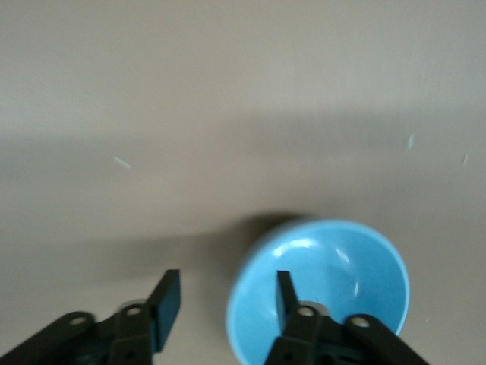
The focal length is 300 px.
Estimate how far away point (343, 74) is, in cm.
21.8
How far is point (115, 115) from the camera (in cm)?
20.1
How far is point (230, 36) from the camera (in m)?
0.201
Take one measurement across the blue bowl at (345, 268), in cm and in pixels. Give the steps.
True size: about 12.7 cm
Edges: (228, 304), (404, 264)
Size in the image = sqrt((404 - 228)^2 + (304 - 264)^2) = 180 px
